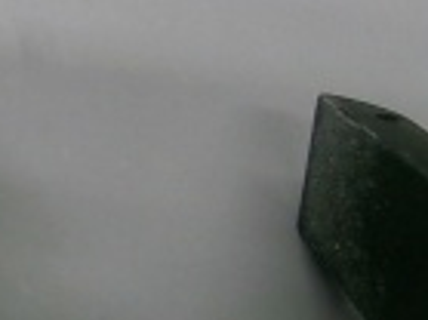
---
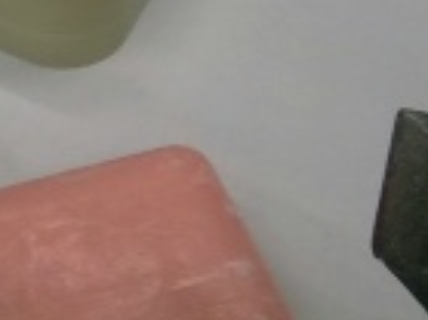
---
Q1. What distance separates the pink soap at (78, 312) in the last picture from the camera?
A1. Relative to the camera, the pink soap at (78, 312) in the last picture sits at a depth of 12.2 cm.

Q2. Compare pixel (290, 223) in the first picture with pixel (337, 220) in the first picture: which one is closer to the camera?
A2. Of pixel (290, 223) in the first picture and pixel (337, 220) in the first picture, the lower depth value goes to pixel (337, 220) in the first picture.

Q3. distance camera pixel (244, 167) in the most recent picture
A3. The picture puts pixel (244, 167) in the most recent picture at a depth of 18.1 cm.

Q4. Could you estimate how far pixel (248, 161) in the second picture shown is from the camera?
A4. The distance between the camera and pixel (248, 161) in the second picture shown comes out to 18.2 cm.

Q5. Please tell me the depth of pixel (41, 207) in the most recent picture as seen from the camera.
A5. The camera is separated from pixel (41, 207) in the most recent picture by 13.2 cm.

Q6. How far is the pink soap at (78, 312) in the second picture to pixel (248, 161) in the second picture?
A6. The segment joining the pink soap at (78, 312) in the second picture and pixel (248, 161) in the second picture has a length of 7.4 cm.

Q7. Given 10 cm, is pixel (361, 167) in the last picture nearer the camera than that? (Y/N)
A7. N.

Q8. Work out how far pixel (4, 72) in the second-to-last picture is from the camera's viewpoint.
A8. The range from the camera to pixel (4, 72) in the second-to-last picture is 11.4 cm.

